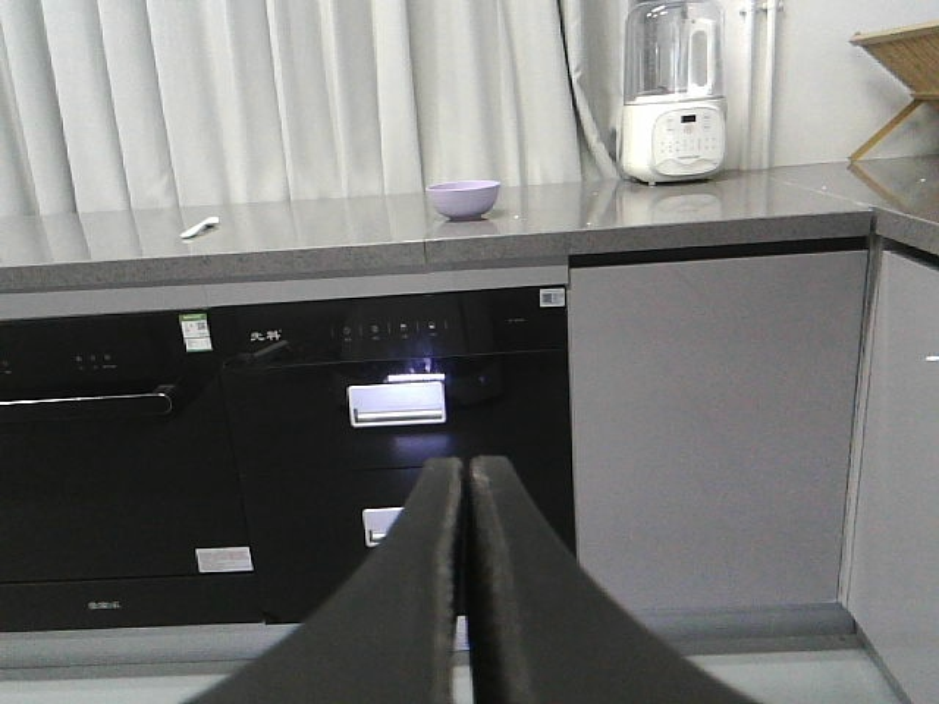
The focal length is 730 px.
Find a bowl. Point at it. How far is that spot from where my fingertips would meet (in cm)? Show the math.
Where the fingertips would meet: at (468, 510), depth ≈ 12.0 cm
Bowl: at (458, 198), depth ≈ 125.5 cm
Forward = object depth − fingertip depth = 125.5 − 12.0 = 113.5 cm
Right of the fingertips ≈ -1.6 cm
Down from the fingertips ≈ -25.4 cm
Total distance = √(forward² + right² + down²) = √(113.5² + (-1.6)² + (-25.4)²) = 116.3 cm
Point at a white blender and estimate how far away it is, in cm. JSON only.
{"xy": [672, 125], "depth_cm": 148.3}
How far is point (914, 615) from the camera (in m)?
1.08
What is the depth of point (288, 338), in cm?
121.6
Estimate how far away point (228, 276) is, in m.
1.17
